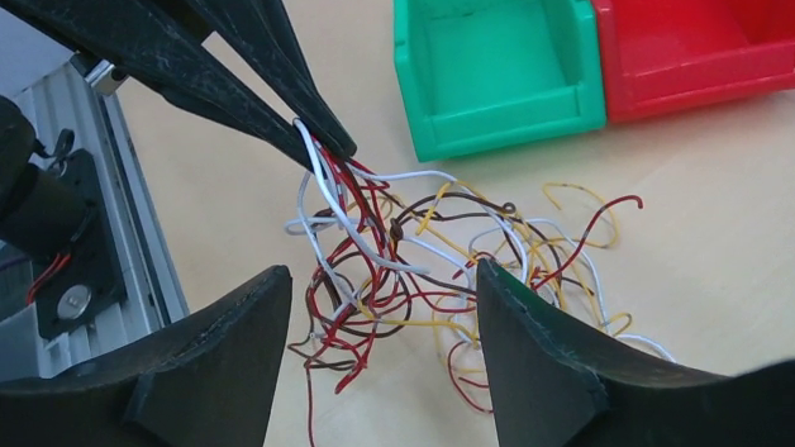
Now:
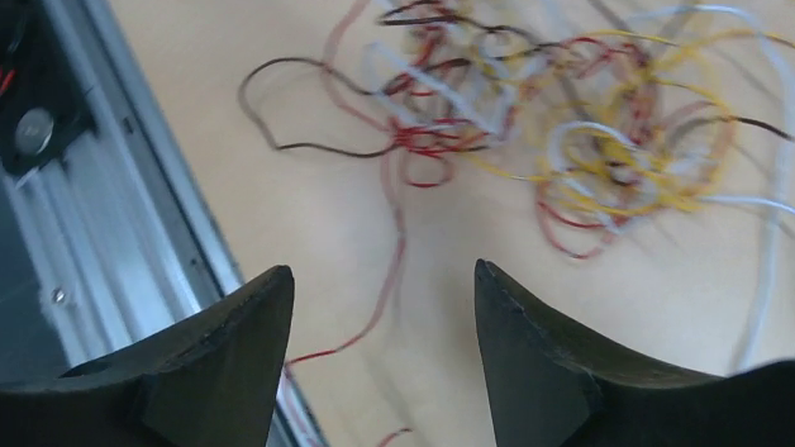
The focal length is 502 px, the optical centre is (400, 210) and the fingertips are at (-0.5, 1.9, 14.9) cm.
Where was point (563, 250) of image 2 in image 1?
[472, 403]
